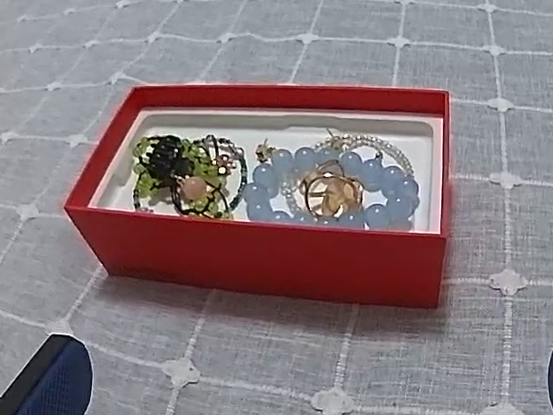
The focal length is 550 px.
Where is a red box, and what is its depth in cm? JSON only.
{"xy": [363, 266], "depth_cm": 23.2}
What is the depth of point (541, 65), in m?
0.38
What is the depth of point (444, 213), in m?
0.23
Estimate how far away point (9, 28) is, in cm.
54.5
